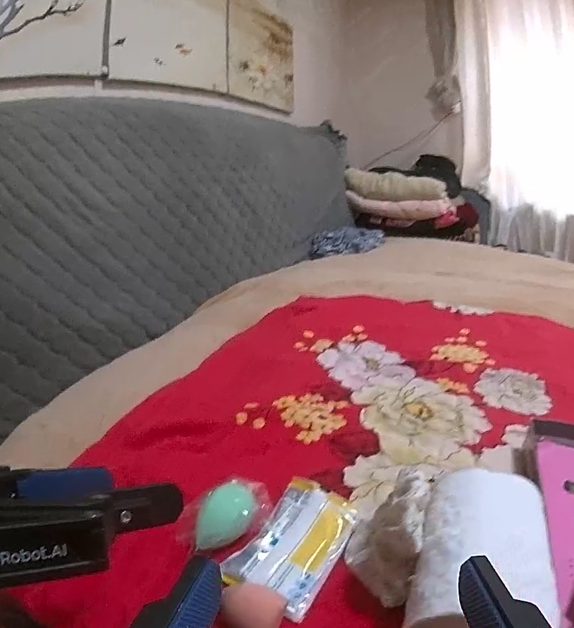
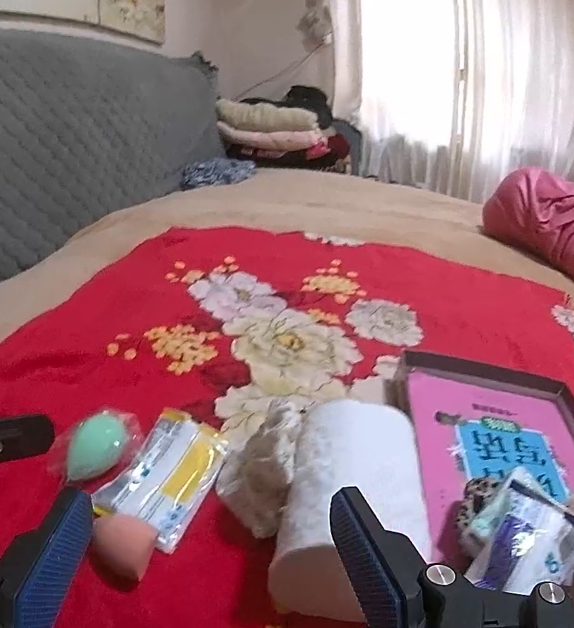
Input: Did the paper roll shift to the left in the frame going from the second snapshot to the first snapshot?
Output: No
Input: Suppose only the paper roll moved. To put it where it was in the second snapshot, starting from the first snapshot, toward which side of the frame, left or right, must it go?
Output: Left
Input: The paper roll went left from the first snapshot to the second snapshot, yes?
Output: Yes
